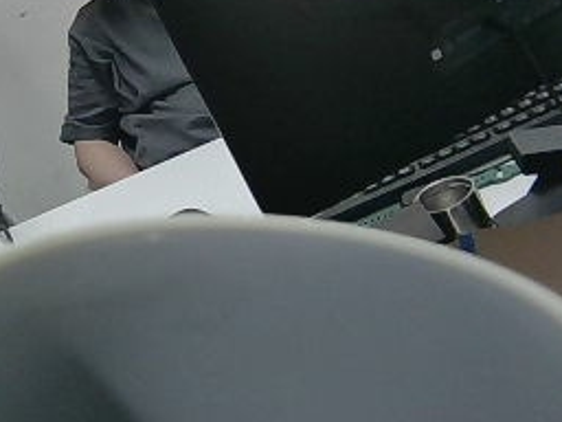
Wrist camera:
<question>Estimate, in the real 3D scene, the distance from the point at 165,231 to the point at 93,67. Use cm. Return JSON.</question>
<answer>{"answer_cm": 183.2}</answer>
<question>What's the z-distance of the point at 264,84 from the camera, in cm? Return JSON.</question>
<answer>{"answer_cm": 78.4}</answer>
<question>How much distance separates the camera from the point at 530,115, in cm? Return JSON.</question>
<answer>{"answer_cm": 100.6}</answer>
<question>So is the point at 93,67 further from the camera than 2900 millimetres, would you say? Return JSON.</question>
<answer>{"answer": false}</answer>
